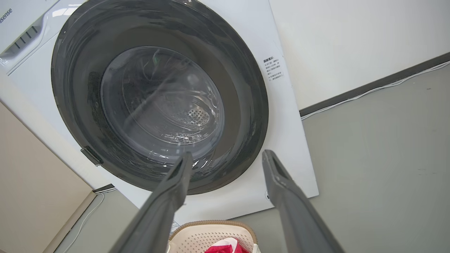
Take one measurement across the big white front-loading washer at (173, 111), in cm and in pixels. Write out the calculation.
True size ≈ 63.6 cm
Opposite edges: (39, 111), (298, 111)
Size in pixels = 298 − 39 = 259 px
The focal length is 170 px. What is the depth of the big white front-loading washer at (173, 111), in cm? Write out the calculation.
Depth = focal length × true size / size in pixels = 170 × 63.6 / 259 = 41.7 cm
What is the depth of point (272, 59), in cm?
34.8
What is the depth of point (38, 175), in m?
1.092
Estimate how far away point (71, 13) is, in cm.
31.6
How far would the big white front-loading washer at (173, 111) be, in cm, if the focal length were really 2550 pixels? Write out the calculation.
Depth = focal length × true size / size in pixels = 2550 × 63.6 / 259 = 626.2 cm
